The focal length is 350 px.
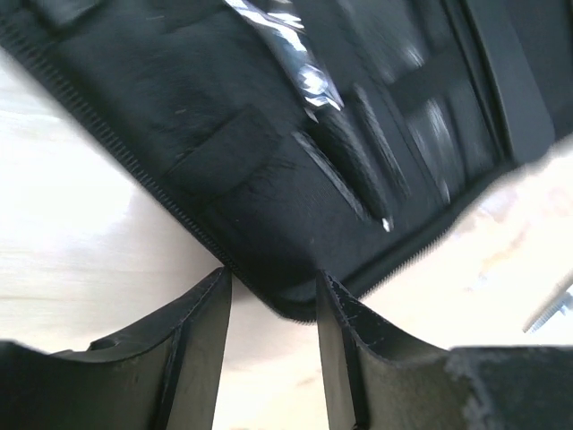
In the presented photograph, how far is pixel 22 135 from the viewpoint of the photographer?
0.110 m

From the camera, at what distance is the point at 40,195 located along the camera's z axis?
0.388ft

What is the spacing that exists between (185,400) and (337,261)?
8.7 centimetres

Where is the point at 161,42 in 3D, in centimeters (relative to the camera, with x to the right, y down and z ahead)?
(-4.1, -5.5, 10.9)

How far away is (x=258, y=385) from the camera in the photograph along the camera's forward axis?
181 mm

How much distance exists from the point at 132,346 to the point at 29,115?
0.086 metres

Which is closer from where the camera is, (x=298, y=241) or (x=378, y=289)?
(x=298, y=241)

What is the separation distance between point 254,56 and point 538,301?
0.226m

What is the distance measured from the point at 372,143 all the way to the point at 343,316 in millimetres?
73

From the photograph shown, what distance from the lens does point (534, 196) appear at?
0.599 ft

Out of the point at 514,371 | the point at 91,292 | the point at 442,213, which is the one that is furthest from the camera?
the point at 442,213

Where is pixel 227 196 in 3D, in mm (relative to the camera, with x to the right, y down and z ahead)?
(-24, -8, 132)

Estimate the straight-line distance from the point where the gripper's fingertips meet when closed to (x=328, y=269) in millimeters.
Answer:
24

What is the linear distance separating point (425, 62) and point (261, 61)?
6.3 cm

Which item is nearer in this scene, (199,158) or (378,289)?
(199,158)

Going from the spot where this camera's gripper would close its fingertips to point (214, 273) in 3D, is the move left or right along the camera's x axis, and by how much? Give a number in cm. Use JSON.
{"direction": "left", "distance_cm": 2.2}

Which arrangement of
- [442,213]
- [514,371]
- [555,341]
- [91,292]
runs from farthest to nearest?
1. [555,341]
2. [442,213]
3. [91,292]
4. [514,371]

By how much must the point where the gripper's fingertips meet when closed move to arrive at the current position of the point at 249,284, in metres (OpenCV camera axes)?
(-0.010, 0.004, 0.001)

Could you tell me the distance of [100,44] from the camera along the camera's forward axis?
0.103 metres

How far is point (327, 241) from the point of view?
0.485 feet

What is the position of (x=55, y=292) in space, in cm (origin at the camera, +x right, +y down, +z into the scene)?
(-9.1, 2.9, 13.3)

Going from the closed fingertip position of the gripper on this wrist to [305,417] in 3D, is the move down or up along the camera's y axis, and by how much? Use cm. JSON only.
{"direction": "down", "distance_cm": 9.2}

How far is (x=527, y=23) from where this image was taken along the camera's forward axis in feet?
0.454

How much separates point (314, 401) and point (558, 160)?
18.4cm

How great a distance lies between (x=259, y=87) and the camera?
0.120 metres

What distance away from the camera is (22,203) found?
0.387ft

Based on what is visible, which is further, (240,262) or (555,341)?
(555,341)
